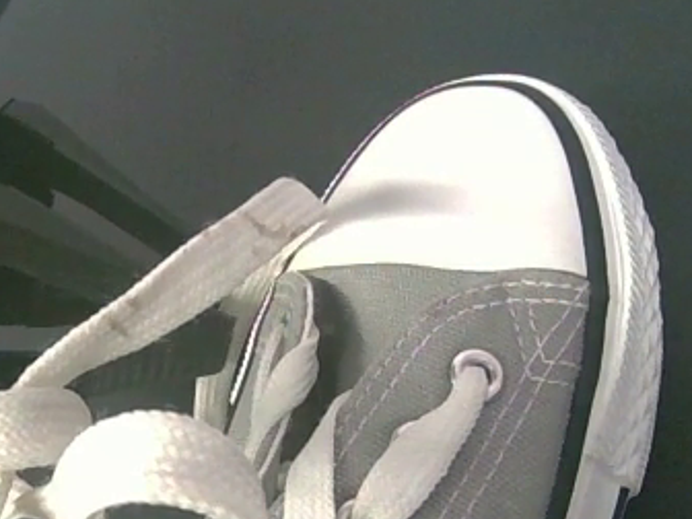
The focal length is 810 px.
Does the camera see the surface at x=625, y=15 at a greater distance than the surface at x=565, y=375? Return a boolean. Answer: true
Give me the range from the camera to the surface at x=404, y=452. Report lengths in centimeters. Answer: about 13.2cm
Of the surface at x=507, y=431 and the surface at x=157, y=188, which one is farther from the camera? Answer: the surface at x=157, y=188
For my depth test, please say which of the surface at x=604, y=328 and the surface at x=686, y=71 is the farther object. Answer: the surface at x=686, y=71
